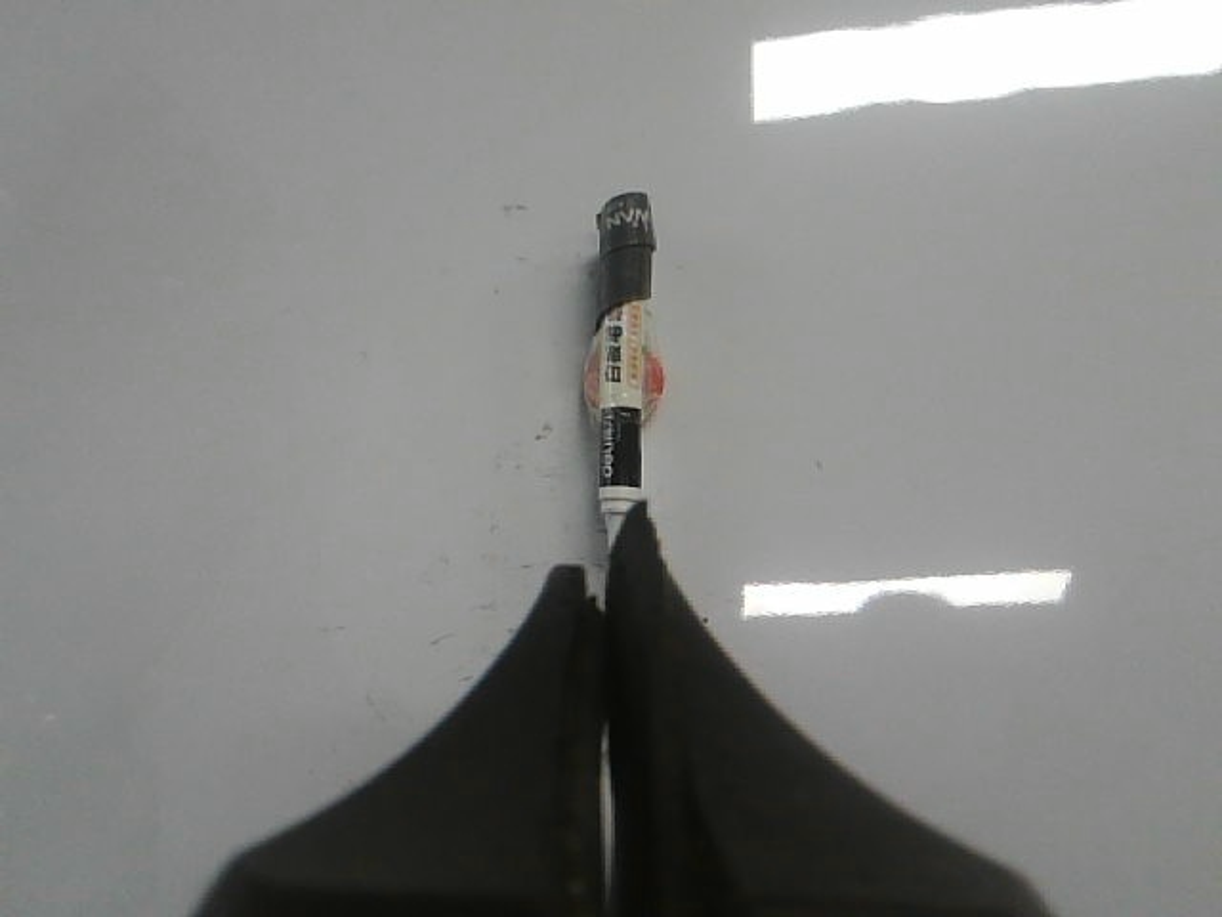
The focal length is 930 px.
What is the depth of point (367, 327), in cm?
36.5
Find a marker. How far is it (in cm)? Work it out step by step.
Pixel: (625, 220)
Edge pixels: (598, 368), (648, 368)
Apparent span = 648 - 598 = 50 px
True span: about 1.8 cm
Distance = focal length * true span / apparent span = 930 * 1.8 / 50 = 33.5 cm
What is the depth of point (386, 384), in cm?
35.9
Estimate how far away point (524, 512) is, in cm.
34.3
